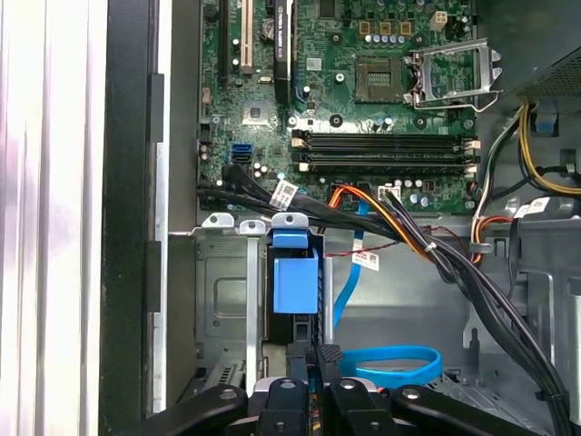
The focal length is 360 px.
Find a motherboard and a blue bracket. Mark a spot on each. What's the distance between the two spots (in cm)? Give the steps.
Motherboard: at (315, 100), depth ≈ 31.8 cm
Blue bracket: at (295, 274), depth ≈ 17.0 cm
Gap in the image plane ≈ 13.4 cm
Depth gap = 31.8 - 17.0 = 14.8 cm
Distance = √(gap in the image plane² + depth gap²) = √(13.4² + 14.8²) = 20.0 cm
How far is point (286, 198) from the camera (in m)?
0.244
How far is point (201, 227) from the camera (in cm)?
17.1
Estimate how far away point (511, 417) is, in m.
0.257
